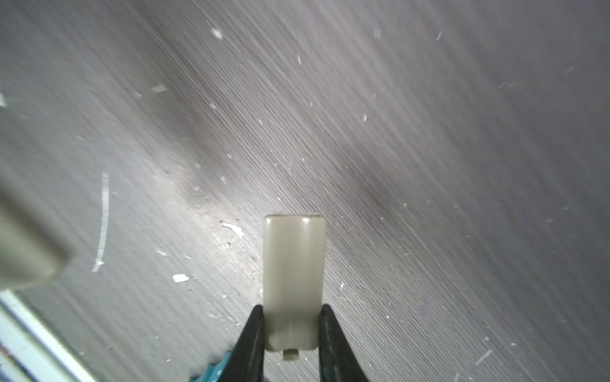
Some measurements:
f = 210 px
Q: How far should the jaws open to grab the small off-white cover at (287, 227)?
Options: 2 cm | 1 cm
A: 2 cm
Q: What is the distance between the camera and the small off-white cover at (287, 227)?
Options: 13 cm | 7 cm
A: 7 cm
